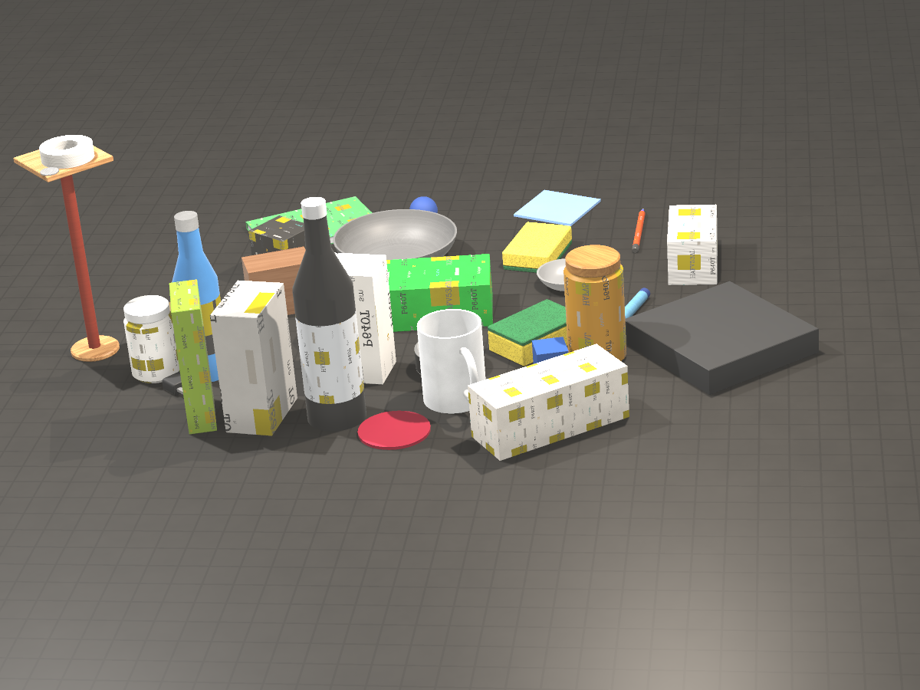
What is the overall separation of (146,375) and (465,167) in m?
0.801

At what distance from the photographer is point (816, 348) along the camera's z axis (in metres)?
2.827

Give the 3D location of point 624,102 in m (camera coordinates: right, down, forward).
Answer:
(0.280, -0.413, 3.676)

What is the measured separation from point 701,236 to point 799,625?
0.848 m

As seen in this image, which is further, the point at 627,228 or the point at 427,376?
the point at 627,228

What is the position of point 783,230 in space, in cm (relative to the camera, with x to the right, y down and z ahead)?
(47.5, -16.9, 317.6)

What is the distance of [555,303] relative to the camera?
9.620 ft

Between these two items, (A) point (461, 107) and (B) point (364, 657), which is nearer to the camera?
(B) point (364, 657)

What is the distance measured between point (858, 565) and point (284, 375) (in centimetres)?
79.3

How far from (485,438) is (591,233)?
0.640m

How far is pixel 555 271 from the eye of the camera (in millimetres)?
3085

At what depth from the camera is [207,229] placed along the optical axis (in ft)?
10.914

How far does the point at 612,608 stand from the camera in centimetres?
234.8

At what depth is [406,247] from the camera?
126.23 inches

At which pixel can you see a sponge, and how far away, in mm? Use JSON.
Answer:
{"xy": [526, 330], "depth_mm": 2870}

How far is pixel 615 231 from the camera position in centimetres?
321.3

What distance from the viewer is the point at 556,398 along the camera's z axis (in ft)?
8.688

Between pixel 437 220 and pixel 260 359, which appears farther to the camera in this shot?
pixel 437 220
